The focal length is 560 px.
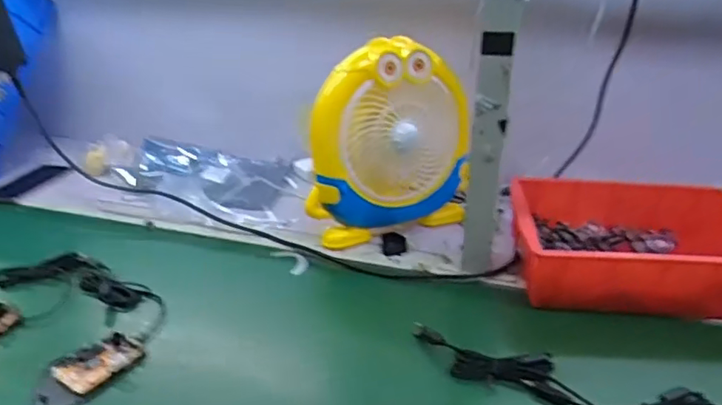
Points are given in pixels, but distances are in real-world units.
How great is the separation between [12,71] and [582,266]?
0.815 meters

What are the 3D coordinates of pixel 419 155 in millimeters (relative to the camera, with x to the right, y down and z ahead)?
(78, -63, 755)

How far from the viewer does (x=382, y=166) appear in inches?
31.14

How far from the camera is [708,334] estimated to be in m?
0.640

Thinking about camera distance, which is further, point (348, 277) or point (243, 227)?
point (243, 227)

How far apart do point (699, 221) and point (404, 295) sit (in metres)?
0.388

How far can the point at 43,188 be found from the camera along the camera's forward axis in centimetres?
96.5

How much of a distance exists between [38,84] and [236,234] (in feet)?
1.983

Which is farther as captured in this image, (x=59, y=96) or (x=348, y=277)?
(x=59, y=96)

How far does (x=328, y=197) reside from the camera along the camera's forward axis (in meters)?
0.758

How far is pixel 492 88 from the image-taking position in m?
0.613

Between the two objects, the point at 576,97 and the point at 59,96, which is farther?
the point at 59,96

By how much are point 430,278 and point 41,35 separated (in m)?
0.875

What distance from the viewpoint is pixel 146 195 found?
926mm

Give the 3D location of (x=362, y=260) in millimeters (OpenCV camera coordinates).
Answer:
(1, 79, 752)

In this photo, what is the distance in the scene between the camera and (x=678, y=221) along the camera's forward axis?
0.742m

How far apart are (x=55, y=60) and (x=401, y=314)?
0.872m

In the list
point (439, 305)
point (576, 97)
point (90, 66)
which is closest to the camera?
point (439, 305)

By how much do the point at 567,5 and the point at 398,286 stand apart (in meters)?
0.450

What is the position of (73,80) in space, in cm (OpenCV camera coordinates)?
(-57.5, -24.3, 111.2)

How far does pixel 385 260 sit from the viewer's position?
758 millimetres

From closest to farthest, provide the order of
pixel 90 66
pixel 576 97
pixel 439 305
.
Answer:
pixel 439 305
pixel 576 97
pixel 90 66

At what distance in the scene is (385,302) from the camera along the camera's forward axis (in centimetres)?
69.9
